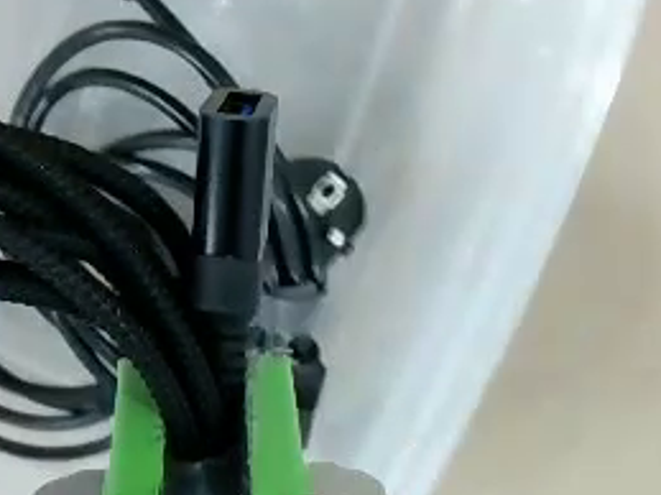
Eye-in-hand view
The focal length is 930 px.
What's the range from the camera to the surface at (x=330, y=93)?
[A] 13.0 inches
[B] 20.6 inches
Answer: A
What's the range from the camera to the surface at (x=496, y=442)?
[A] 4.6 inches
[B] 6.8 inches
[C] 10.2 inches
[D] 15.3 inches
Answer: D
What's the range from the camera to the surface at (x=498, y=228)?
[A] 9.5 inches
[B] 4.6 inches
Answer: A
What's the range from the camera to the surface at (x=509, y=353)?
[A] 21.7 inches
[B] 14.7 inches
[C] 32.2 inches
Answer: B
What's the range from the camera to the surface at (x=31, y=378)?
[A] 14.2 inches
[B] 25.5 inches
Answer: A
